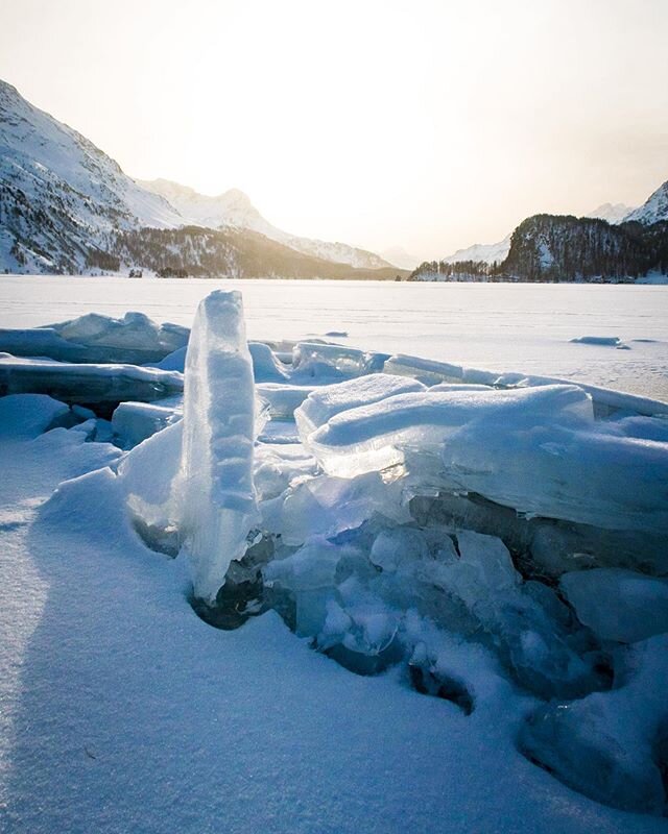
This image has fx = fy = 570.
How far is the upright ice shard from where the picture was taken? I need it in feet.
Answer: About 4.2 feet
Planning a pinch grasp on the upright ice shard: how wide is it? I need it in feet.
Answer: About 0.5 feet
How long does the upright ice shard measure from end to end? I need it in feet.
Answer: About 2.3 feet
